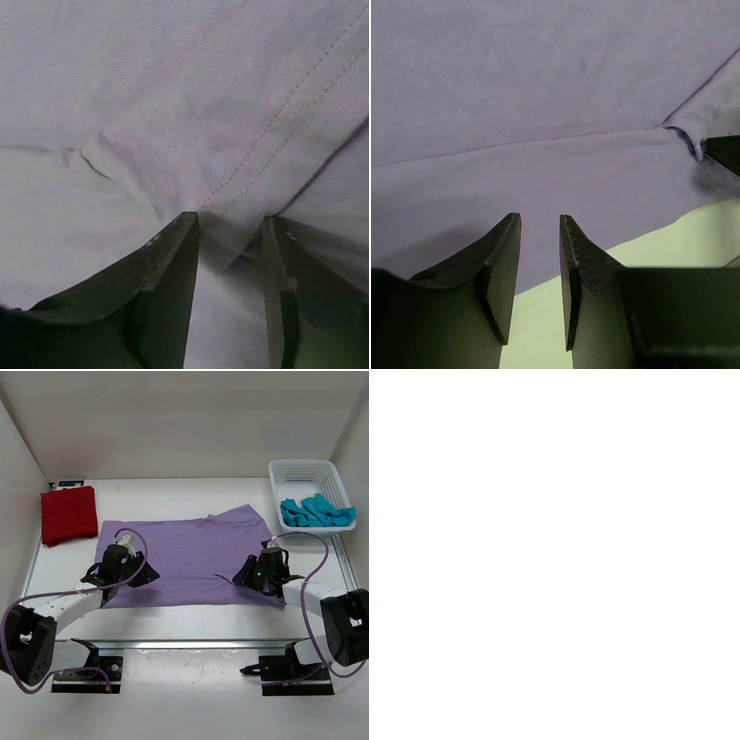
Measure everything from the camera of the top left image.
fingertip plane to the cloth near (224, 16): 4.7 cm
